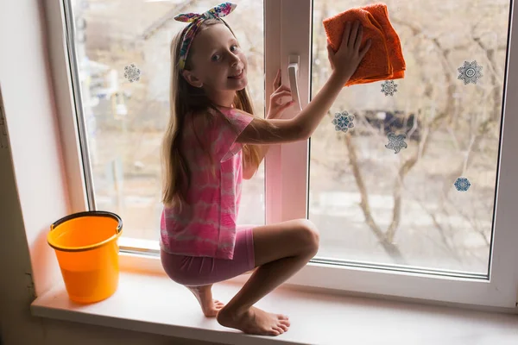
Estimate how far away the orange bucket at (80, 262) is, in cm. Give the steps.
Endpoints: (86, 211), (85, 304)
True size: about 24.3 cm
Size in pixels = sqrt((86 - 85)^2 + (304 - 211)^2) = 93 px
Focal length: about 490 px
Depth = focal length * true size / size in pixels = 490 * 24.3 / 93 = 128.0 cm
